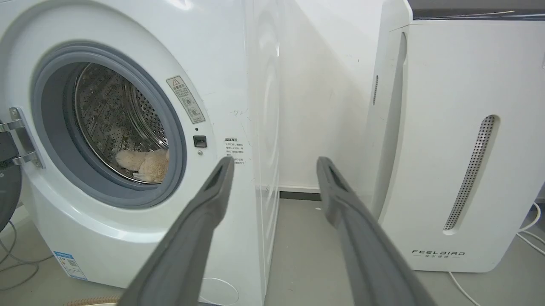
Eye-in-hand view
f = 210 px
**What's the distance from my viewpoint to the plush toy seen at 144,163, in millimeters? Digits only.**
575

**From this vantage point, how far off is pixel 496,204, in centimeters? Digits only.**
48.0

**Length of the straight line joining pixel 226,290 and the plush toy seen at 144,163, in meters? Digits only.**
0.394

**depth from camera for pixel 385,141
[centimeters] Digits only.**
51.0

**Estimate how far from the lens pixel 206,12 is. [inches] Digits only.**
10.9

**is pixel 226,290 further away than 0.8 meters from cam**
No.

